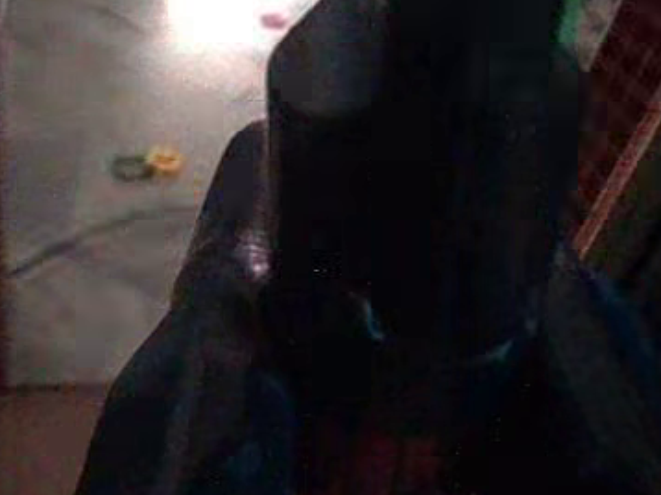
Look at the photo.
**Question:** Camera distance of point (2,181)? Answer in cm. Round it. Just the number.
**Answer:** 82

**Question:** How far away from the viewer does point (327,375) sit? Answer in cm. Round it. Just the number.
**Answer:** 7

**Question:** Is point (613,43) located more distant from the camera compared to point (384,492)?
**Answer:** Yes

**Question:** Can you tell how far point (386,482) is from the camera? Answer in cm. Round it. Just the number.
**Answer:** 7

